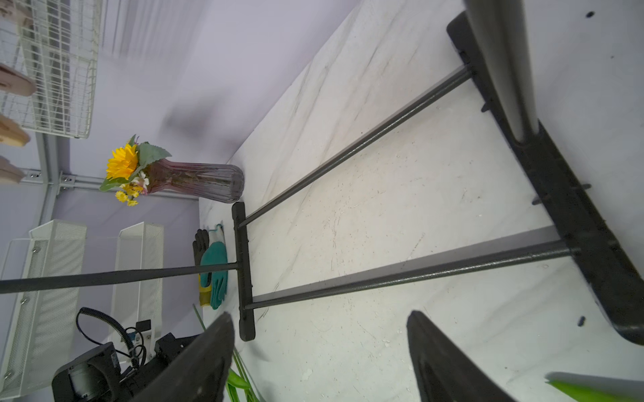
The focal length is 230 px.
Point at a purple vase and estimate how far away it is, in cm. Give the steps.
Location: (213, 182)
Opposite edges: (192, 194), (196, 163)
Size in pixels = sqrt((196 - 192)**2 + (194 - 163)**2) = 31 px
Actual size ~ 7.4 cm
Depth = focal length * actual size / size in pixels = 230 * 7.4 / 31 = 54.9 cm
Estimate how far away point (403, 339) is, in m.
0.29
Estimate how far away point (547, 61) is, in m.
0.22
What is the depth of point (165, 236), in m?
0.80
